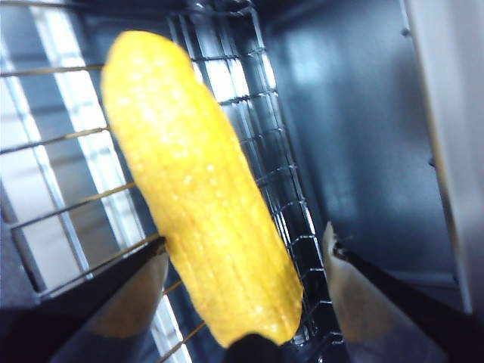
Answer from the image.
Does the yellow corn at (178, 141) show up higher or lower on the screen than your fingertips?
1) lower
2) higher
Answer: 2
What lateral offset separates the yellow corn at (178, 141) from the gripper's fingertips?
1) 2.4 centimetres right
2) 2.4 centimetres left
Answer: 2
